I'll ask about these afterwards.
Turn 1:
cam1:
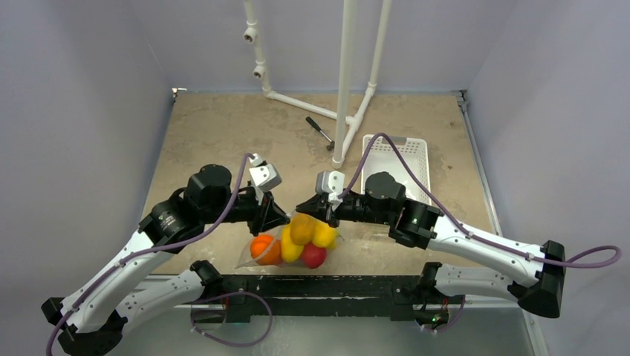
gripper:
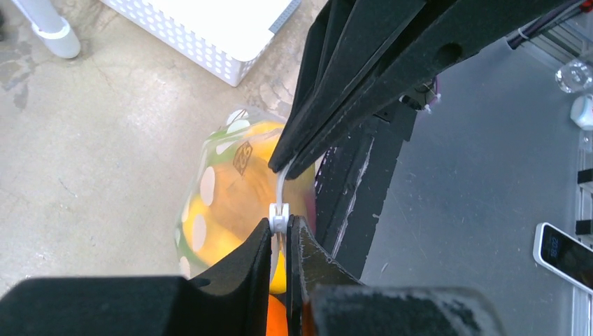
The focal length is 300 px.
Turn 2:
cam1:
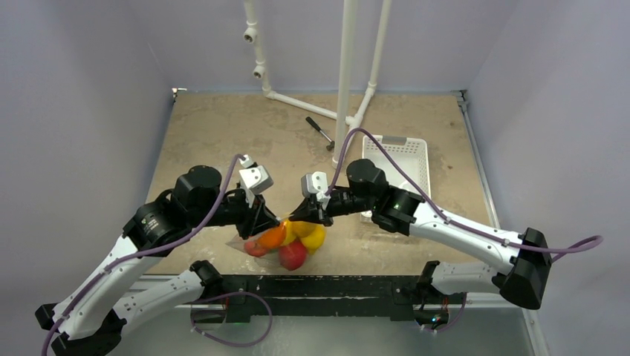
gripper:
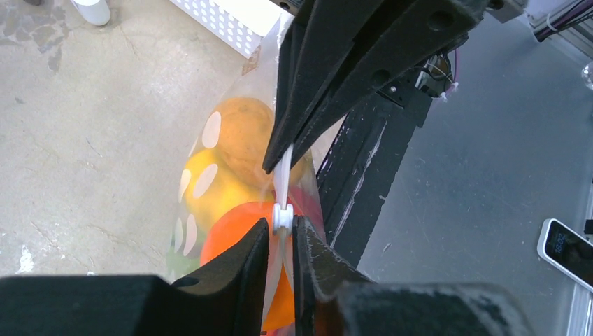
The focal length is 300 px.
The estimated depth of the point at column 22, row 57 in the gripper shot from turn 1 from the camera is 0.370 meters.
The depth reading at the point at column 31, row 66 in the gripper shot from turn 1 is 0.371 meters.
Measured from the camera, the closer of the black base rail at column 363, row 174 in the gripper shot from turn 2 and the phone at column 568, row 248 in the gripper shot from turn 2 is the black base rail.
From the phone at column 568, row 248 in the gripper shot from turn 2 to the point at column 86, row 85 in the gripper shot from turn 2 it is 0.815 meters.
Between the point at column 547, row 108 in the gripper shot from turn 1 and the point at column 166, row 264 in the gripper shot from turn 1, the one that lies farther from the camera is the point at column 547, row 108 in the gripper shot from turn 1.
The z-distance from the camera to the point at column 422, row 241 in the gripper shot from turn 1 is 0.463 meters.
